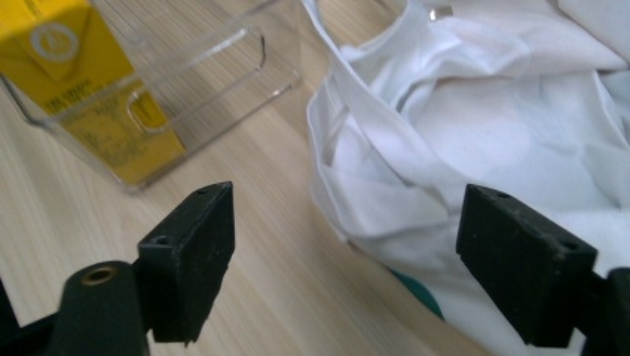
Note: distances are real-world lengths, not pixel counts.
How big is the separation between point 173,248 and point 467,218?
7.8cm

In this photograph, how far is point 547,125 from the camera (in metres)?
0.229

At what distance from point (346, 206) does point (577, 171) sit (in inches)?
6.48

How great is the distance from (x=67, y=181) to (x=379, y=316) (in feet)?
0.701

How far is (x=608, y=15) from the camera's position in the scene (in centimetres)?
21.6

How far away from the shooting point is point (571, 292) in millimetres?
64

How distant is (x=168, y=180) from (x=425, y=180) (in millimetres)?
160

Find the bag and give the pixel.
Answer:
[482, 126]

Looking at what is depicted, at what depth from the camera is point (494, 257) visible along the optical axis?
0.082 metres

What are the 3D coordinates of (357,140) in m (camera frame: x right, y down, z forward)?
(0.026, -0.023, 0.194)

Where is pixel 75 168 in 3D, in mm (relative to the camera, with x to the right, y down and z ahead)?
(-161, -6, 216)

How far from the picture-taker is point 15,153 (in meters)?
0.221

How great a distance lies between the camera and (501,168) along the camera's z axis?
0.701ft

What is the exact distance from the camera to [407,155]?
0.170 m

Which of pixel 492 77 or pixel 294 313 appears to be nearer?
pixel 294 313

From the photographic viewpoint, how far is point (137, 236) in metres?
0.194

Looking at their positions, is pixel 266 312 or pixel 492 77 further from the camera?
pixel 492 77

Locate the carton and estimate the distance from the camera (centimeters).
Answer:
(82,95), 14.3 centimeters

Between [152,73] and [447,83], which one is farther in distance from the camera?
[447,83]
